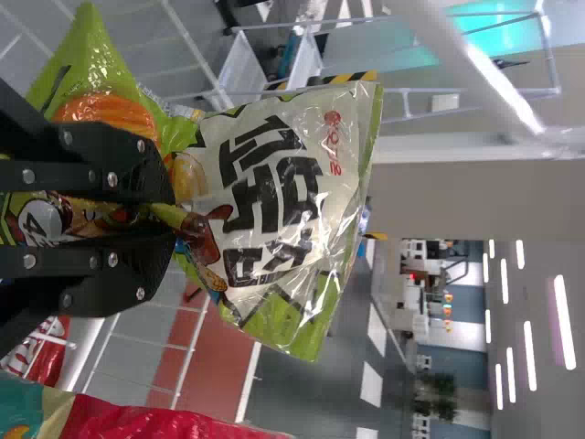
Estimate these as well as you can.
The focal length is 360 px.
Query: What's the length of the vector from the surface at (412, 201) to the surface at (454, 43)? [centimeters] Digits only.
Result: 188.5
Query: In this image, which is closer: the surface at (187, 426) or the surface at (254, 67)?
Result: surface at (187, 426)
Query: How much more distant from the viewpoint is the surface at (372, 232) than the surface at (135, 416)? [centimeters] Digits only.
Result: 214.1
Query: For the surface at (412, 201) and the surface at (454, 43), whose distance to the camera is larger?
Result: surface at (412, 201)
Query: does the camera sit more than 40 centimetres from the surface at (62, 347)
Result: No
